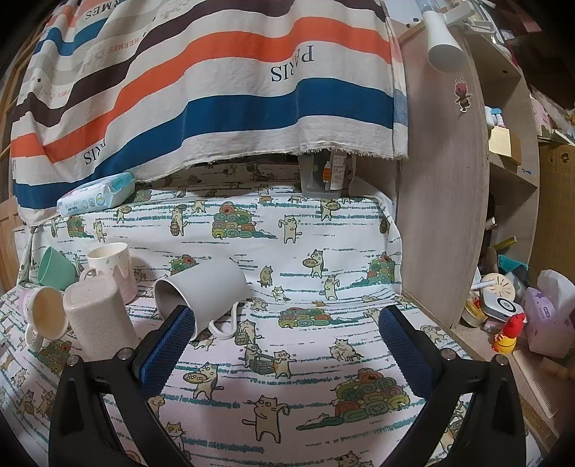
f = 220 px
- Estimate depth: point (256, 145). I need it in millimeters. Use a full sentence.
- Along the camera's viewing axis, point (256, 145) is 359 millimeters out.
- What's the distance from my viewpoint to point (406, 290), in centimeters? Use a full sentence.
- The z-distance from the camera to point (406, 290) is 36.1 centimeters.
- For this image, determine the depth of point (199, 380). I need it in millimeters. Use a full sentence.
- From where the picture was taken, point (199, 380) is about 179 millimeters away.
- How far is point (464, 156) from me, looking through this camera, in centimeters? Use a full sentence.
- The z-distance from the camera to point (464, 156) is 20.8 centimeters.
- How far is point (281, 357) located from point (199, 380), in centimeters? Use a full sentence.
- The Euclidean distance from point (281, 357) to point (199, 380) measures 9.5 centimeters.
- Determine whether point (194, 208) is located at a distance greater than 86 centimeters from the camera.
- Nope.
